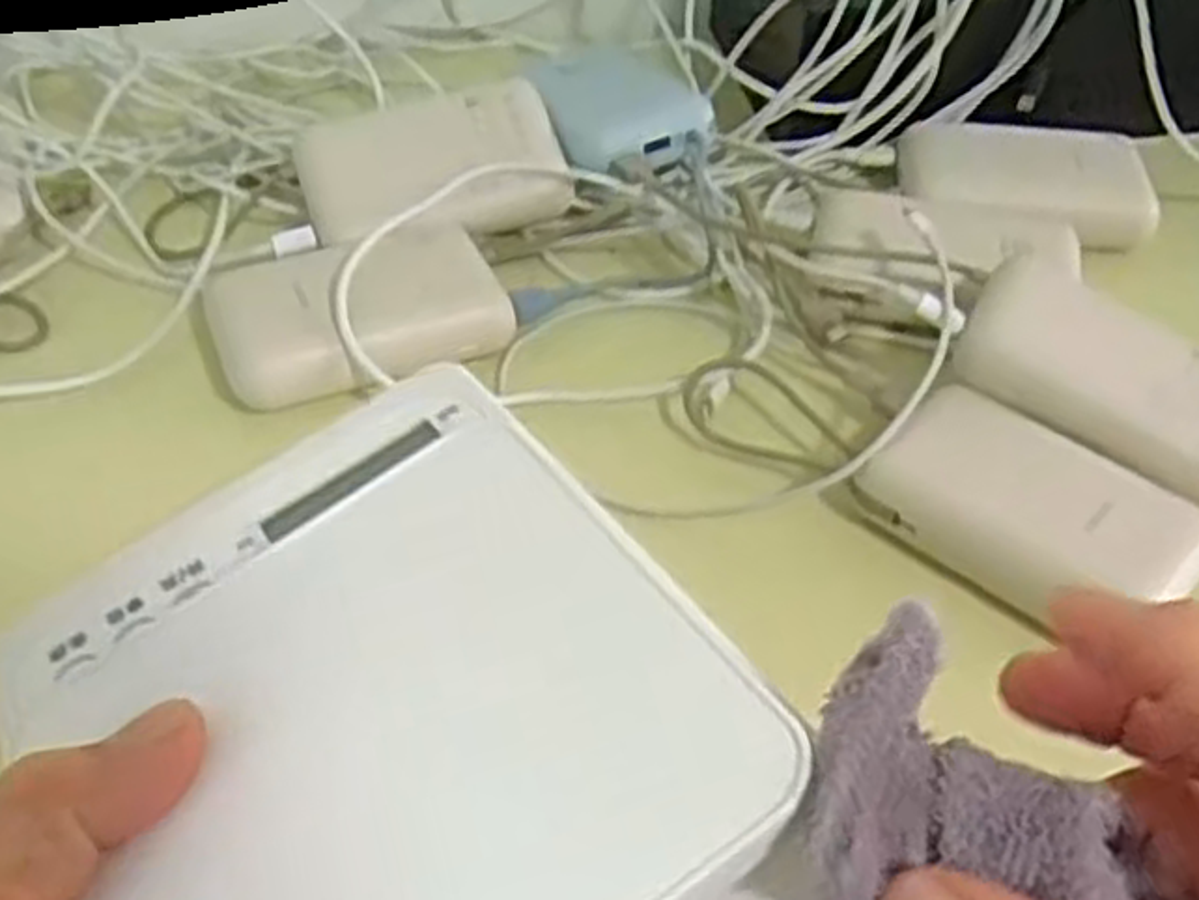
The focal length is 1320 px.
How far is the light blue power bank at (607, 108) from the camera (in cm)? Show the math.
Endpoints: (545, 108), (713, 109)
Actual size: about 7.1 cm
Size in pixels = sqrt((713 - 545)^2 + (109 - 108)^2) = 168 px
Depth = focal length * actual size / size in pixels = 1320 * 7.1 / 168 = 55.8 cm
